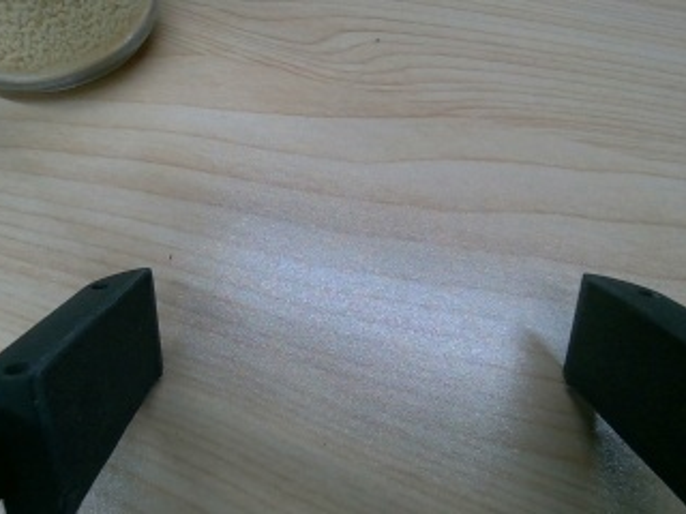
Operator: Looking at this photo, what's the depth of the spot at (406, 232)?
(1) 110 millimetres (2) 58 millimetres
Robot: 1
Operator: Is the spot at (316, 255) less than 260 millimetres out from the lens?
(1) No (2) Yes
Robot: 2
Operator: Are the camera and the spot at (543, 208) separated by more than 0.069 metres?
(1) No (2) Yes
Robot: 2
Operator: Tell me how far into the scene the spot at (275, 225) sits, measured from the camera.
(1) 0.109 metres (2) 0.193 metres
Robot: 1
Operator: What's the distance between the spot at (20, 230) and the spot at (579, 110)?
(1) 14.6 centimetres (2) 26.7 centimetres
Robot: 1
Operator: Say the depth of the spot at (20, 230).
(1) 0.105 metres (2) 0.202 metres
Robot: 1
